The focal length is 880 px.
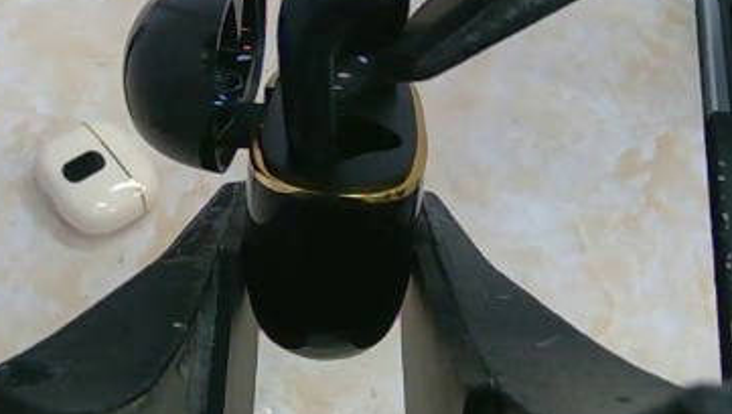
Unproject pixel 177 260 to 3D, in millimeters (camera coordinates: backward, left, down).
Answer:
(-107, 23, 6)

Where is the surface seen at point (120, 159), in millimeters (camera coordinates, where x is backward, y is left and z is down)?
(-383, 109, -21)

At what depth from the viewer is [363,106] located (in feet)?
0.345

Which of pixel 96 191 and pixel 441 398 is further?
pixel 96 191

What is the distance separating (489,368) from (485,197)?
1.200 feet

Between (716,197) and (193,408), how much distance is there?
0.440 meters

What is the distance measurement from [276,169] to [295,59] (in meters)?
0.013

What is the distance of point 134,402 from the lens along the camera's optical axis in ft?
0.205

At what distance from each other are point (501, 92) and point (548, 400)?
0.426 m

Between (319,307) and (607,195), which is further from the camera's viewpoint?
(607,195)

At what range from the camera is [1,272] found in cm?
36.8

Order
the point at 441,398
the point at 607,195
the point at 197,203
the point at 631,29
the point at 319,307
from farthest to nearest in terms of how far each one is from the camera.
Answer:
the point at 631,29, the point at 607,195, the point at 197,203, the point at 319,307, the point at 441,398

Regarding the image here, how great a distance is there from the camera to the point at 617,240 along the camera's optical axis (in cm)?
44.2

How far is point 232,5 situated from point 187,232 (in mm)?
35

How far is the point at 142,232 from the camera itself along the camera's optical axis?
391mm

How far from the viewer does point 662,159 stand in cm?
47.8

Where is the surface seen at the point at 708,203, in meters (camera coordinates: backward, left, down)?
(-0.466, -0.177, -0.003)

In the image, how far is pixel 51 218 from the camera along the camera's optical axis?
1.269 feet

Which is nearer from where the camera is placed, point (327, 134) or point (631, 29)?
point (327, 134)

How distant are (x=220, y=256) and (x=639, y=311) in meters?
0.346

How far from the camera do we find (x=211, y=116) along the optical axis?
0.099 m

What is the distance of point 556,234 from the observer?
1.433 ft

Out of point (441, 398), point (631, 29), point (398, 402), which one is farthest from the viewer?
point (631, 29)
